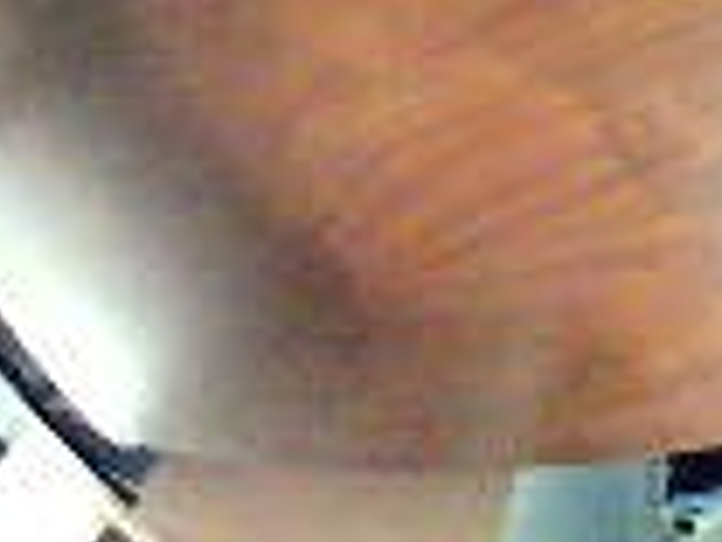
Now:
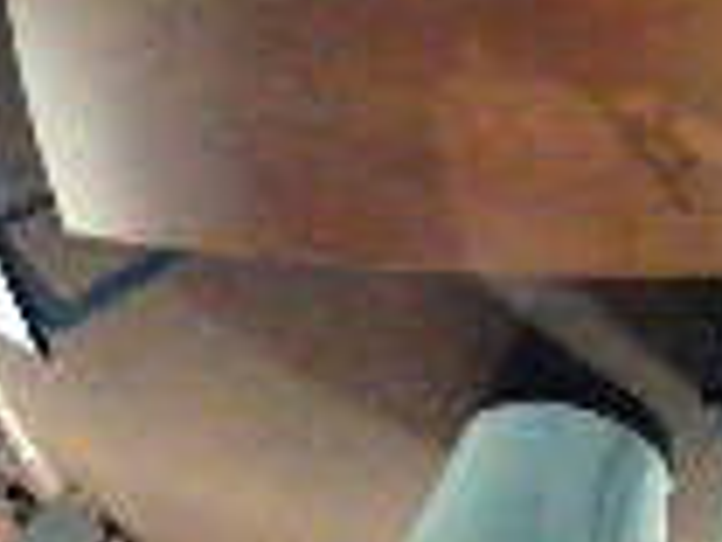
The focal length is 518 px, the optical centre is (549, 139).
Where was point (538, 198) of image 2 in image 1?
[389, 435]
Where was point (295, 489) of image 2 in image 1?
[402, 519]
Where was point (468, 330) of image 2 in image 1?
hidden
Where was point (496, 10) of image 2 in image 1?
[291, 333]
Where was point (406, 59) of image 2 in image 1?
[256, 361]
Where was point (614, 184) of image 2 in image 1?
[433, 426]
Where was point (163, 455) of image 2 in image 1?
[277, 520]
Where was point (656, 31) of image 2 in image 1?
[403, 341]
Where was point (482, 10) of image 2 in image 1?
[282, 333]
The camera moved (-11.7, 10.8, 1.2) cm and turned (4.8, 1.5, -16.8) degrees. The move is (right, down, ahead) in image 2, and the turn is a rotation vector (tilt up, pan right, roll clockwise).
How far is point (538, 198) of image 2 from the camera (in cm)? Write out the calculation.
Same point in image 1: (389, 435)
Lens distortion: too large to triangulate
Depth by eye ≈ 19.5 cm
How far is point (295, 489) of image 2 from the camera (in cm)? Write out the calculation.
Same point in image 1: (402, 519)
Lens distortion: too large to triangulate
Depth by eye ≈ 162.9 cm
